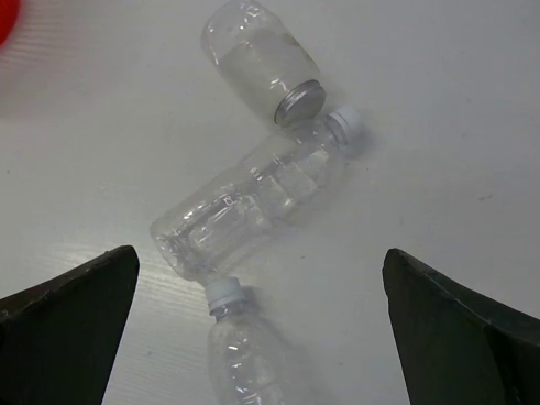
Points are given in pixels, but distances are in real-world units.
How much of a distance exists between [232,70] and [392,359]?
30.2 cm

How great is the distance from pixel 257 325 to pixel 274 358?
3.1 centimetres

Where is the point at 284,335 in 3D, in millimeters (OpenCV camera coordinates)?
(12, 116, 378)

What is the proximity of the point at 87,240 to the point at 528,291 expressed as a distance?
0.408 meters

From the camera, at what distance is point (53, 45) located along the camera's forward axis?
0.497m

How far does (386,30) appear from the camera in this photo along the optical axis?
1.509 feet

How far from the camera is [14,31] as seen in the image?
19.97 inches

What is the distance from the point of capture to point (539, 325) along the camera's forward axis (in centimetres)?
8.1

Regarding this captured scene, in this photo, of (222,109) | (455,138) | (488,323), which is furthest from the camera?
(222,109)

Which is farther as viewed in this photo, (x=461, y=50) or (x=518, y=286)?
(x=461, y=50)

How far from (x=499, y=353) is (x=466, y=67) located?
434mm

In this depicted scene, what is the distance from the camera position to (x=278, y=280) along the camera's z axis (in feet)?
1.287

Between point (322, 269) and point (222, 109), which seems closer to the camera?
point (322, 269)

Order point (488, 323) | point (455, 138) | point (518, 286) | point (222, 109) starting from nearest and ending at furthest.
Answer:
point (488, 323)
point (518, 286)
point (455, 138)
point (222, 109)

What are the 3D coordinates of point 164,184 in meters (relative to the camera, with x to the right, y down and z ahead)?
(-0.105, -0.018, 0.431)

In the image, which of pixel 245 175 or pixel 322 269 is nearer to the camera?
pixel 322 269

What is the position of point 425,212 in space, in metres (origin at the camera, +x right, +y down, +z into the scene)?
(0.143, 0.010, 0.397)

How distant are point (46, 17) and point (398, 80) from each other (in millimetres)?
414

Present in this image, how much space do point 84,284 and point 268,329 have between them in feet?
0.940

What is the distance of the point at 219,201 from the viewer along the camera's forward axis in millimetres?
420

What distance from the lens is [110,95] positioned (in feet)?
1.539

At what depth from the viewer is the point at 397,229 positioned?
15.57 inches

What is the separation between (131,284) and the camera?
14.8 centimetres
